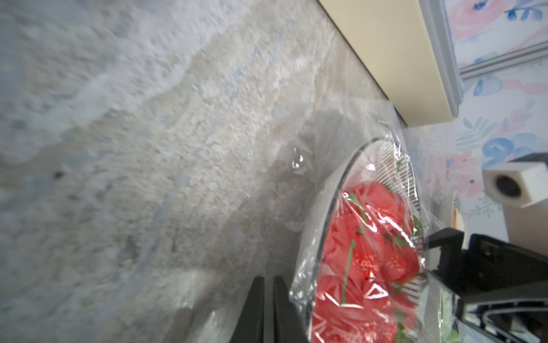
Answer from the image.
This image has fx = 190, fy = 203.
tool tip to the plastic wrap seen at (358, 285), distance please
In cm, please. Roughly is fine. It measures 7 centimeters.
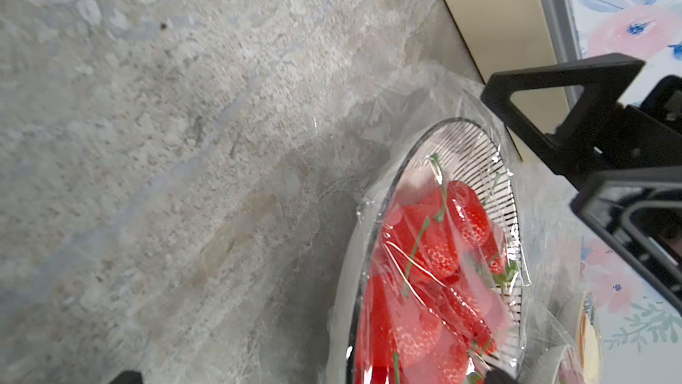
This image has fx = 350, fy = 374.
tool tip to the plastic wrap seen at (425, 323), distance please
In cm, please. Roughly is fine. It measures 8 centimeters.
